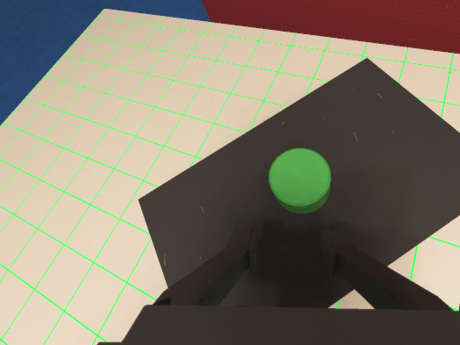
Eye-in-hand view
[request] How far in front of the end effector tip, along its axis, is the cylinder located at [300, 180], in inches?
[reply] Approx. 1.4in.
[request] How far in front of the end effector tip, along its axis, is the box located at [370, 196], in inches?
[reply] Approx. 1.8in.
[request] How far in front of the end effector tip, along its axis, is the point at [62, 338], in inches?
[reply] Approx. 3.3in.
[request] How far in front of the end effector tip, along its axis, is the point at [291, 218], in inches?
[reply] Approx. 1.7in.
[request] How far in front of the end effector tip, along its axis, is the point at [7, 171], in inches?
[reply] Approx. 8.6in.
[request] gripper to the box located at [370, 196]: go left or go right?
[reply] Right.
